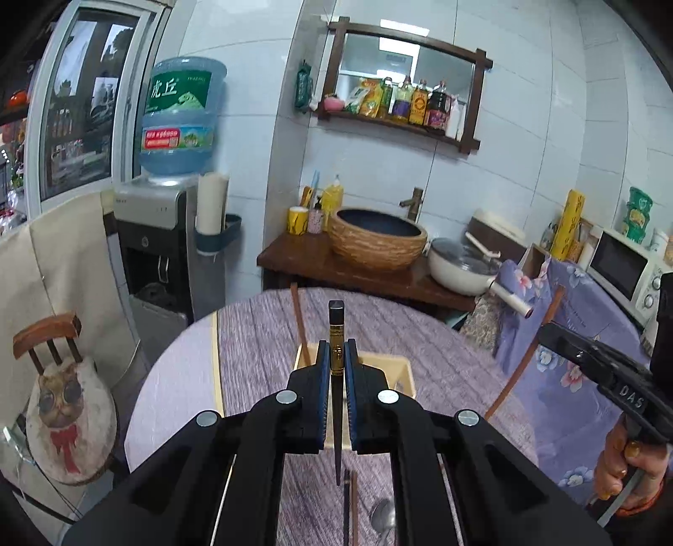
[INFO] range to the spot at pixel (399, 197): 1.131 metres
[INFO] range to the spot at pixel (523, 425): 0.378 metres
[INFO] Euclidean distance the spot at pixel (399, 197) to the spot at pixel (240, 256): 0.748 metres
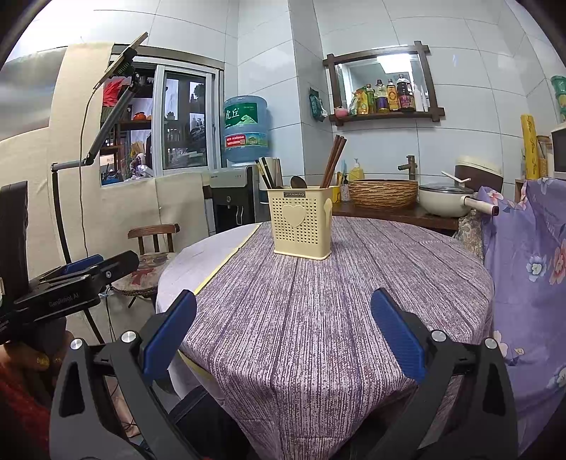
[INFO] range to the spot at pixel (142, 248): 0.860 metres
[INFO] range to the spot at pixel (180, 123): 1.103 metres
[INFO] Euclidean distance the spot at pixel (346, 306) to the spot at pixel (142, 248): 0.941 metres
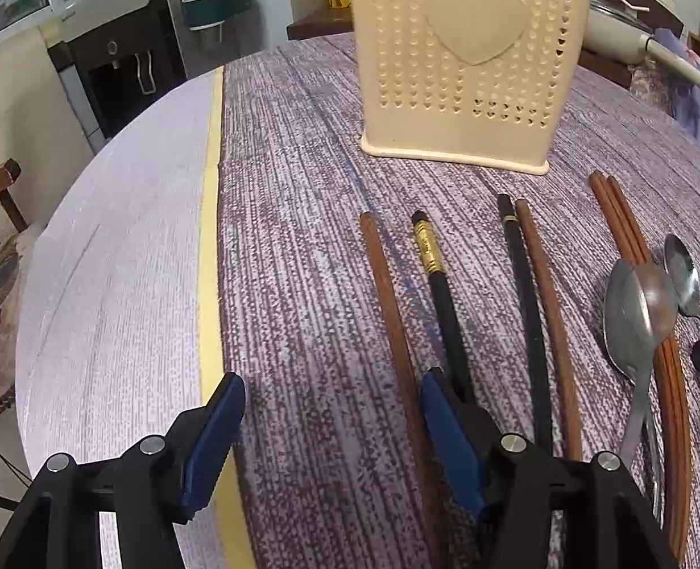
[INFO] range to the spot at pixel (144, 291): 0.159 metres
[INFO] range to the spot at pixel (328, 394): 0.124 metres
[INFO] Euclidean distance the spot at pixel (144, 291) to the spot at pixel (516, 16): 0.243 metres
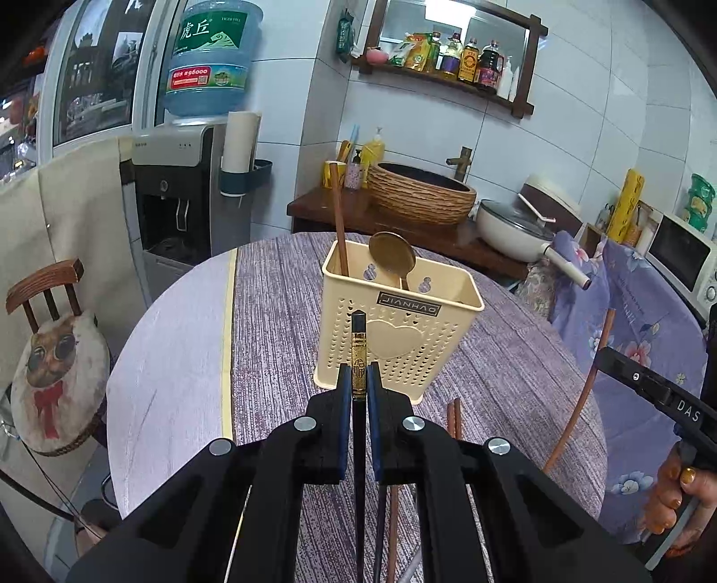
[INFO] range to the spot at pixel (485, 254): 0.755 metres
[INFO] range to the spot at pixel (204, 389): 0.262 metres
[INFO] Euclidean distance the spot at pixel (194, 360) to the spot at pixel (282, 401): 0.124 metres
